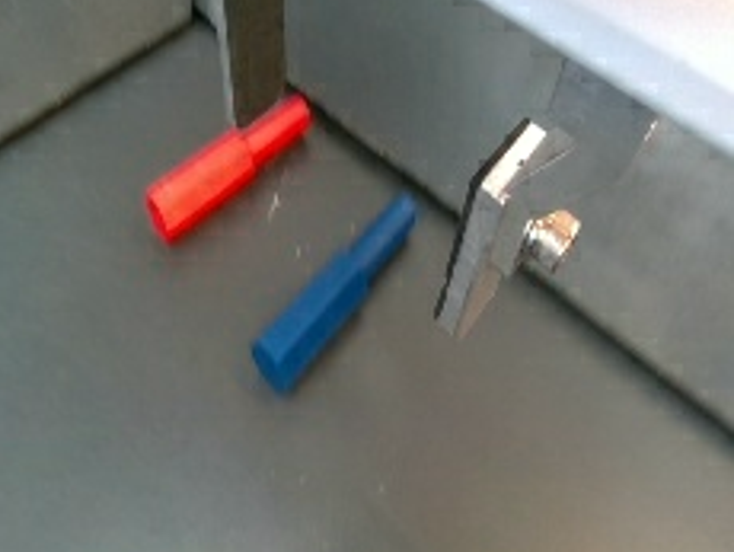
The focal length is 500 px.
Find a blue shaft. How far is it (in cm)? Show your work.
Pixel: (292, 343)
Endpoints: (265, 375), (410, 201)
Size in pixels = sqrt((410 - 265)^2 + (375 - 201)^2) = 226 px
Actual size ≈ 10.1 cm
Distance = focal length * actual size / size in pixels = 500 * 10.1 / 226 = 22.3 cm
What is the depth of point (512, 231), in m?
0.11
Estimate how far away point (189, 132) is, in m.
0.30
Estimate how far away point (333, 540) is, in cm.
19.0
